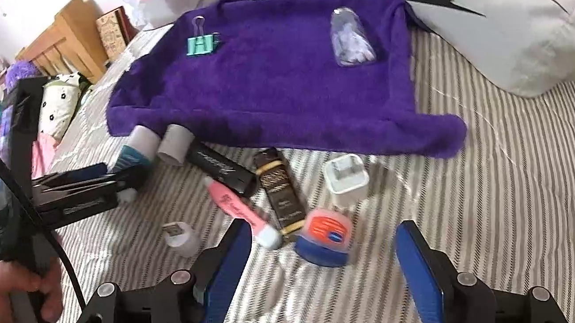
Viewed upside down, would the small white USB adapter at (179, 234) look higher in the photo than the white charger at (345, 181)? yes
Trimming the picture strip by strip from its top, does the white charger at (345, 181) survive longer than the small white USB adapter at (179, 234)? no
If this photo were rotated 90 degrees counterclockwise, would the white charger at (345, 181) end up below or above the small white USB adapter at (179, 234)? above
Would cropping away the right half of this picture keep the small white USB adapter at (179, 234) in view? yes
